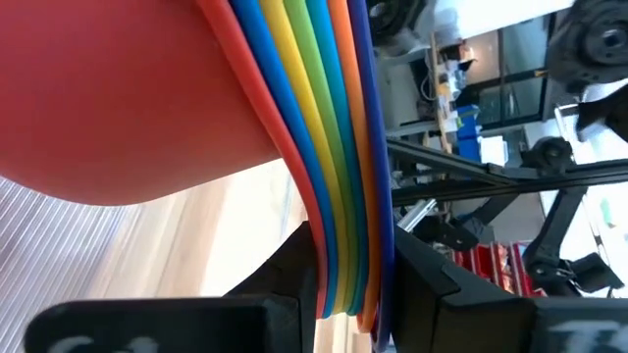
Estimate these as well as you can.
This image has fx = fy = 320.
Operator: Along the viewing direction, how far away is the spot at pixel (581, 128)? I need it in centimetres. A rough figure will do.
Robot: 25 cm, roughly.
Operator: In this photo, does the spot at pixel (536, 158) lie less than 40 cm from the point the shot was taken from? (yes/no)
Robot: No
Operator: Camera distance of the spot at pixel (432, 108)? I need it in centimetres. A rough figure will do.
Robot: About 340 cm from the camera.
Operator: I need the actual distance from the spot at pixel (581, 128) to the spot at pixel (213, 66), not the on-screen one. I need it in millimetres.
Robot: About 300 mm apart.
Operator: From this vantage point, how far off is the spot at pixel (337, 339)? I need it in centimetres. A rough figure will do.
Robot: It's roughly 39 cm from the lens.
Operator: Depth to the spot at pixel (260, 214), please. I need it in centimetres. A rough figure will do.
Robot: The camera is 29 cm from the spot at pixel (260, 214).
